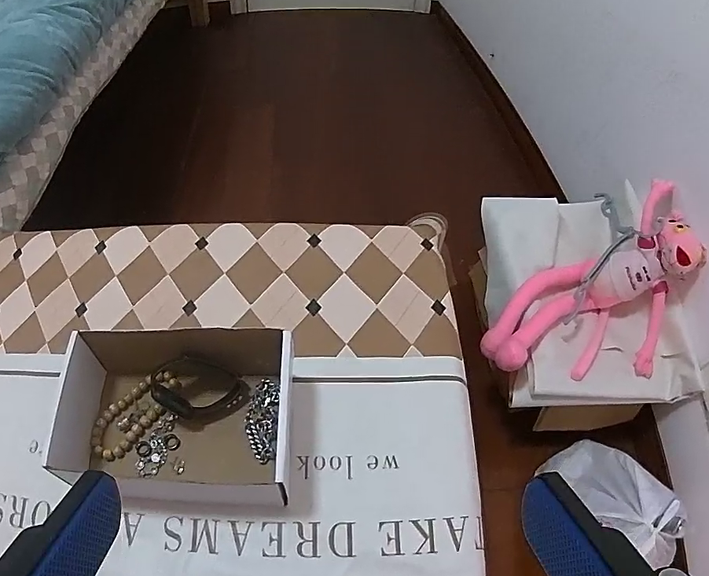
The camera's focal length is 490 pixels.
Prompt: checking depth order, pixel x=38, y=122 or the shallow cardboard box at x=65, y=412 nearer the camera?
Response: the shallow cardboard box at x=65, y=412

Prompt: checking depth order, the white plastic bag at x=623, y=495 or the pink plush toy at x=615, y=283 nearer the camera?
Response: the white plastic bag

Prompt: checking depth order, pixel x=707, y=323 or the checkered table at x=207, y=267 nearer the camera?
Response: the checkered table at x=207, y=267

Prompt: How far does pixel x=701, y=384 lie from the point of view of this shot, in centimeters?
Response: about 65.3 centimeters

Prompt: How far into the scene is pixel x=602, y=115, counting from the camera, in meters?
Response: about 0.932 meters

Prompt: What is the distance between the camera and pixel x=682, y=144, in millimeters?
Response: about 684 millimeters

